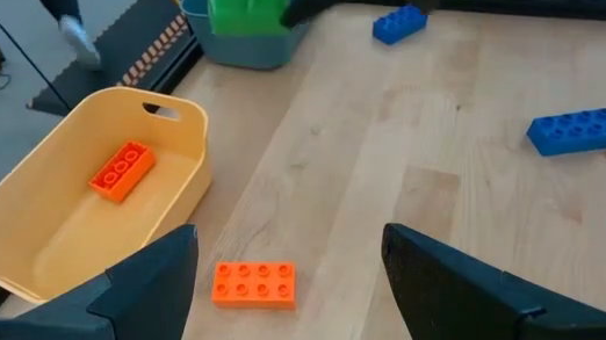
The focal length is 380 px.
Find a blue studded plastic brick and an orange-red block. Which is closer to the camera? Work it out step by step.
Blue studded plastic brick: pixel (586, 130), depth: about 32.9 cm
Orange-red block: pixel (254, 283), depth: about 29.3 cm
Compare the depths: 29.3 < 32.9
Closer to the camera: orange-red block
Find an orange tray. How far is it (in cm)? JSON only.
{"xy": [45, 233], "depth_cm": 35.6}
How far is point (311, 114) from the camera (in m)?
0.42
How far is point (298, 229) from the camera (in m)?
0.34
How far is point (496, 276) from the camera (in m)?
0.07
